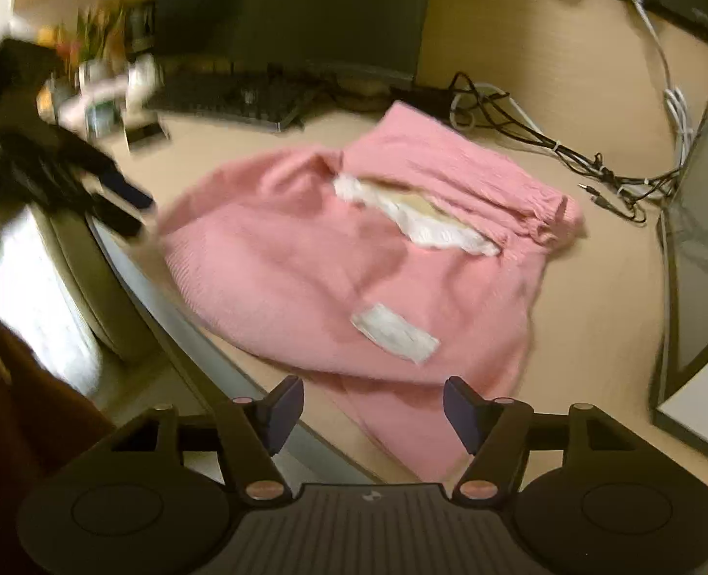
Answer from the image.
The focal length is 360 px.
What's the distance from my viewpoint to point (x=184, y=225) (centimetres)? 34.2
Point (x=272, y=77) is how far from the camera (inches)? 23.0
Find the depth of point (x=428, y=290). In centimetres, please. 28.6
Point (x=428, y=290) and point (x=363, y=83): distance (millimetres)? 524
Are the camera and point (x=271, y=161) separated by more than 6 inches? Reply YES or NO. YES
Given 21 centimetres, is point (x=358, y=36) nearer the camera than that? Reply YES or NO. NO
